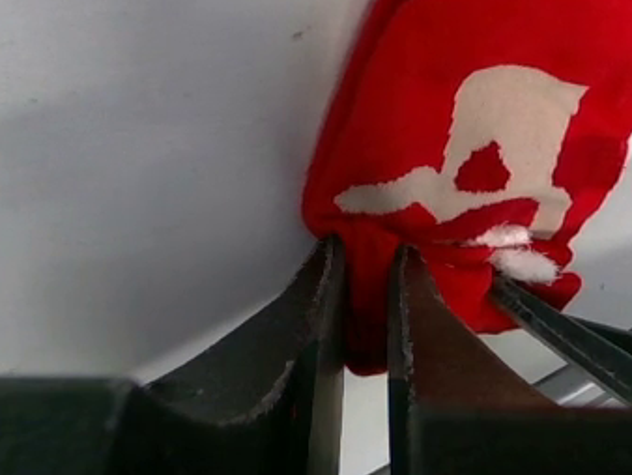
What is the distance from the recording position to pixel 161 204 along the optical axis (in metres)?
0.133

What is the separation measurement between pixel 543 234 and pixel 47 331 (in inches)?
4.37

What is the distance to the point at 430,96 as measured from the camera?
0.453ft

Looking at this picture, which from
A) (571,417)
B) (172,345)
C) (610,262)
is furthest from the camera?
(610,262)

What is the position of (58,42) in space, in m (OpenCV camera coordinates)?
(-0.037, -0.028, 0.108)

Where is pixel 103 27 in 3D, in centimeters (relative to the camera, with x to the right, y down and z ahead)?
(-3.1, -3.1, 11.0)

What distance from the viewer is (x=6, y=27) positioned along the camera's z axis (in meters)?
0.104

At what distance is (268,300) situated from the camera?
6.26 inches

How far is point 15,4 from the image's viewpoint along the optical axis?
0.336 ft

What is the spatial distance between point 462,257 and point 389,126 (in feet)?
0.135

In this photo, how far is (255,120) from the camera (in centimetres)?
13.1

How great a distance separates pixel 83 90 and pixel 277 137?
0.036 meters

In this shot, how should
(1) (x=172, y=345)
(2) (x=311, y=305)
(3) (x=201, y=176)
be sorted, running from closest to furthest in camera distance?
(2) (x=311, y=305), (3) (x=201, y=176), (1) (x=172, y=345)

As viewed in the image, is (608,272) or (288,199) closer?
(288,199)

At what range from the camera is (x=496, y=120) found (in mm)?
148

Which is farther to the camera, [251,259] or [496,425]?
[251,259]

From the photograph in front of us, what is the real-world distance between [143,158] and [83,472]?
0.096 metres

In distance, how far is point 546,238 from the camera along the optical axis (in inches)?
6.98

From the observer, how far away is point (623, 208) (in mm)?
209

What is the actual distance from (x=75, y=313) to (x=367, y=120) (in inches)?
2.48

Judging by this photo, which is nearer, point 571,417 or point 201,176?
point 571,417

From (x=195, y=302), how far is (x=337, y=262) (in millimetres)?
36

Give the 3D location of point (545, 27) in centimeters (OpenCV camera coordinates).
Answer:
(4.6, -4.2, 14.1)
